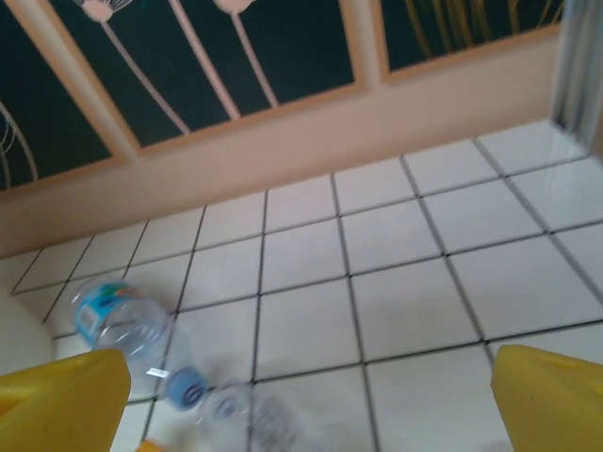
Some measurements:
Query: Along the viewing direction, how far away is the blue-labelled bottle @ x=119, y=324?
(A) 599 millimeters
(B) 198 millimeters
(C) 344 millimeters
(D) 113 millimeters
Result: (C)
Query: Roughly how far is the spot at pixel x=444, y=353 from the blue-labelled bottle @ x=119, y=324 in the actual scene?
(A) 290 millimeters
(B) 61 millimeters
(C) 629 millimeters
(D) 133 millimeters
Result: (A)
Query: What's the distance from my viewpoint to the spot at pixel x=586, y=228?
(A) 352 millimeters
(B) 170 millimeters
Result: (A)
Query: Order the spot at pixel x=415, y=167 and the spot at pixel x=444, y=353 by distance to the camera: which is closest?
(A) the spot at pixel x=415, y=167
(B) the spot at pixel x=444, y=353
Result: (B)
